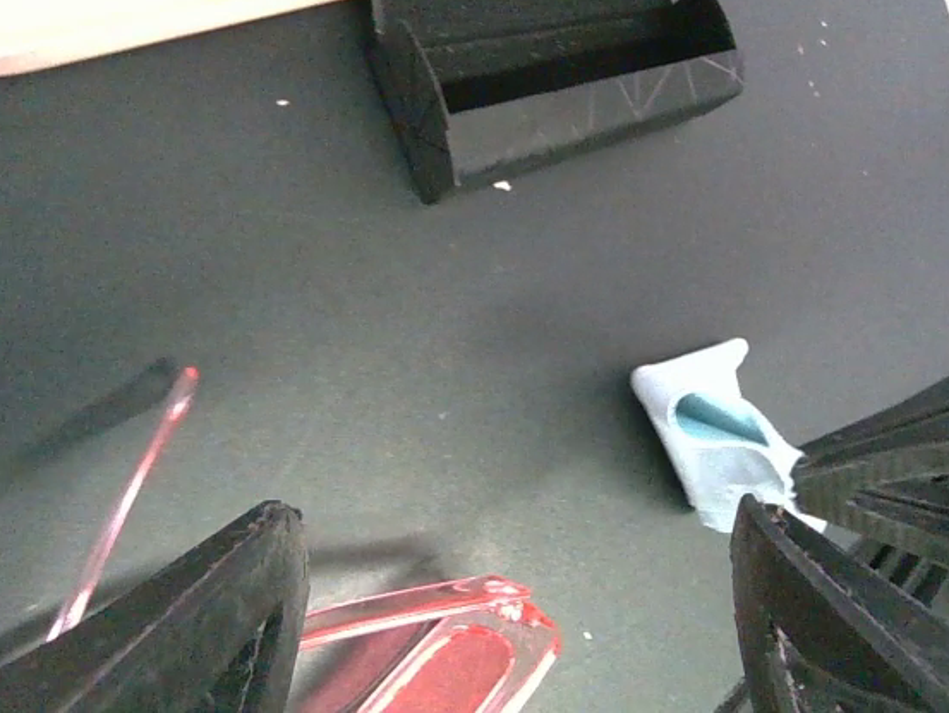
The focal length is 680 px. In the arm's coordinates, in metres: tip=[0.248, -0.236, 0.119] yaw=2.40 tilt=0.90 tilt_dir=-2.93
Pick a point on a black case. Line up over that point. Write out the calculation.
Black case: at (537, 43)
Spot straight below the gripper: (283, 506)
Gap right in the image ≈ 0.079 m
Gap up in the image ≈ 0.173 m
Image right, in the arm's axes = (cos(yaw), sin(yaw)) = (cos(2.40), sin(2.40)) = (-0.737, 0.675)
Image up, in the arm's axes = (-sin(yaw), cos(yaw)) = (-0.675, -0.737)
Move = gap right · image right + gap up · image up = 0.079 · (-0.737, 0.675) + 0.173 · (-0.675, -0.737) = (-0.175, -0.074) m
Target = tip + move = (0.248, -0.236) + (-0.175, -0.074) = (0.073, -0.310) m
Length of the move = √((-0.175)² + (-0.074)²) = 0.190 m
Lined up already (within 0.02 m)? 0.190 ≥ 0.02, so no
